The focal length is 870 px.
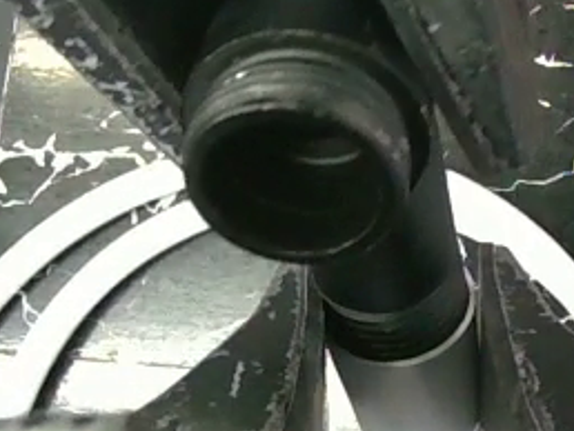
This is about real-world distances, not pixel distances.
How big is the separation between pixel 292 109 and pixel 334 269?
1.31 inches

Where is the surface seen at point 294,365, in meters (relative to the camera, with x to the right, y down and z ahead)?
(0.001, 0.016, 0.095)

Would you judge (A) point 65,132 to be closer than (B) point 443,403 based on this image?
No

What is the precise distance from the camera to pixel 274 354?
0.323ft

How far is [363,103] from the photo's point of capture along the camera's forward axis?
0.243 feet

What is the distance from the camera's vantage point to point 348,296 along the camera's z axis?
0.106 m

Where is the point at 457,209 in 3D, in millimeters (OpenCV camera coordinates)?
(67, -2, 340)

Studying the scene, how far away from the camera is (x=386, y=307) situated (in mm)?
107

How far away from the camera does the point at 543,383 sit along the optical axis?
0.282 feet

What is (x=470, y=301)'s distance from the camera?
11.9 centimetres

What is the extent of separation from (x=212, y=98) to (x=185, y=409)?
1.13 inches

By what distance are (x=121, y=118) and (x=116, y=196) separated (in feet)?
0.121

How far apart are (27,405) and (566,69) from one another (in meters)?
0.258

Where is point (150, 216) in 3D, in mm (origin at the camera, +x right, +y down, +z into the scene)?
(-56, 0, 379)

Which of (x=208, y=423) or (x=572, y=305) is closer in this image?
(x=208, y=423)

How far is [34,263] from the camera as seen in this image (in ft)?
1.245

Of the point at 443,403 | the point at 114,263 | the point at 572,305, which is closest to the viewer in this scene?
the point at 443,403

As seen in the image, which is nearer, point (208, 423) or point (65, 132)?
point (208, 423)

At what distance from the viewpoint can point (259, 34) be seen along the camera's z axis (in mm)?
77

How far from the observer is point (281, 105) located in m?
0.074

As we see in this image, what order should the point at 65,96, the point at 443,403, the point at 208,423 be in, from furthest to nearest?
the point at 65,96 → the point at 443,403 → the point at 208,423

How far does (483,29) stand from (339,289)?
4.0cm

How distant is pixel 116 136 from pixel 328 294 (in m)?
0.292
